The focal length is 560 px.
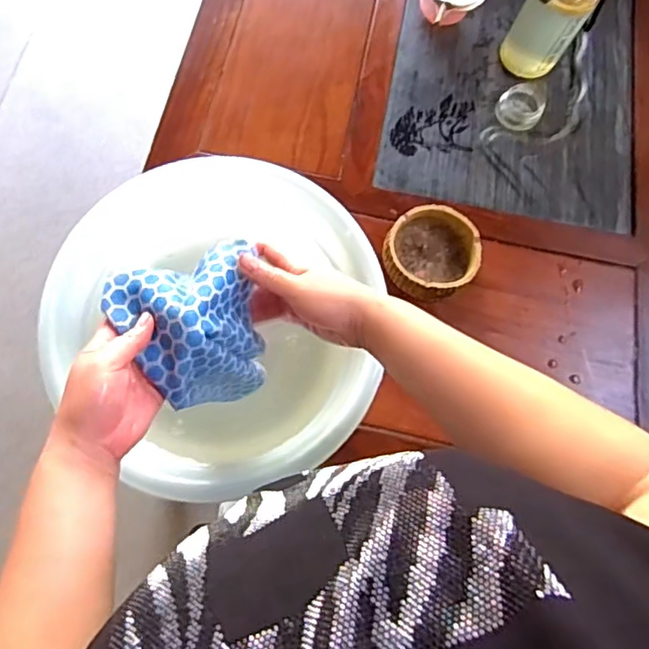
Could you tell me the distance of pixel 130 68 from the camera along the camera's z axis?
5.292 feet

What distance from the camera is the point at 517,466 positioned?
0.446 m

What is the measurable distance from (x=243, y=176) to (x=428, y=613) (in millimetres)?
525

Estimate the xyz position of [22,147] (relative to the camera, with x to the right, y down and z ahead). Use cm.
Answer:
(-87.3, -51.1, 148.6)

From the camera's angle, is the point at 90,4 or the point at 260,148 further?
the point at 90,4

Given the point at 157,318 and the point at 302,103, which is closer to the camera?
the point at 157,318

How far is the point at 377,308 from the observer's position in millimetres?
483

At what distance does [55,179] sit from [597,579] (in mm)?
1588

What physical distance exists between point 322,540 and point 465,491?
74 millimetres

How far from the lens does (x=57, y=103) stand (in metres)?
1.547

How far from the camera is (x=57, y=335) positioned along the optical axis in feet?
1.926

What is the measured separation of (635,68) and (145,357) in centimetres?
85.9

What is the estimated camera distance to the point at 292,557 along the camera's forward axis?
29.6cm

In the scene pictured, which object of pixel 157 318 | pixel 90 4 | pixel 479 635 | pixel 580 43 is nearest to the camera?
pixel 479 635

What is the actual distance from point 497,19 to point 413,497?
88.4 cm

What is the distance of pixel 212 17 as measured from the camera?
0.856 meters

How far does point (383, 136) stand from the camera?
841 millimetres

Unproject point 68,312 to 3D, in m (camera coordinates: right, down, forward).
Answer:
(-0.285, -0.014, 0.600)

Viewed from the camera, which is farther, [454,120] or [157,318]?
[454,120]

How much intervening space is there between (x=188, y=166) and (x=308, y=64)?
1.084 ft

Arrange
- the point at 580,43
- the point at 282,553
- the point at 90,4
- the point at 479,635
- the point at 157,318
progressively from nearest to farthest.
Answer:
1. the point at 479,635
2. the point at 282,553
3. the point at 157,318
4. the point at 580,43
5. the point at 90,4

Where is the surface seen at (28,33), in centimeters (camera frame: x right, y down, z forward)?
(-92.9, -91.2, 156.5)

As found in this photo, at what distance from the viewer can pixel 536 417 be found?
1.416ft
